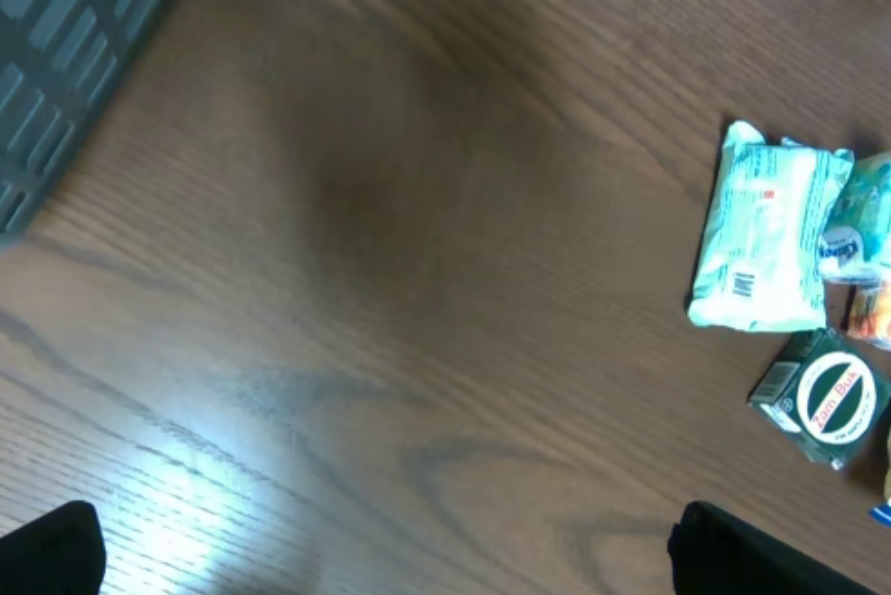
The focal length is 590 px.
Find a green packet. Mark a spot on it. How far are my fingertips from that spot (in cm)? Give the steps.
Where the fingertips would meet: at (376, 537), depth ≈ 9.5 cm
Green packet: at (820, 393), depth ≈ 35.5 cm
Ahead = object depth - fingertip depth = 35.5 - 9.5 = 26.0 cm
Right of the fingertips ≈ 26.7 cm
Down from the fingertips ≈ 0.6 cm
Distance = sqrt(ahead^2 + right^2 + down^2) = sqrt(26.0^2 + 26.7^2 + 0.6^2) = 37.3 cm
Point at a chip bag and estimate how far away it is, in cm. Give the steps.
Position in the image: (780, 181)
Edge pixels: (754, 329), (792, 142)
Span in pixels = sqrt((792 - 754)^2 + (329 - 142)^2) = 191 px
Actual span ≈ 11.1 cm
Depth = focal length * actual span / span in pixels = 590 * 11.1 / 191 = 34.3 cm
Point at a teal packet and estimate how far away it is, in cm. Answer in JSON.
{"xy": [877, 215], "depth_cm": 33.2}
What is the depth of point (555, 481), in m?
0.355
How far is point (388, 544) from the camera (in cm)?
34.1
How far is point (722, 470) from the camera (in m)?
0.371
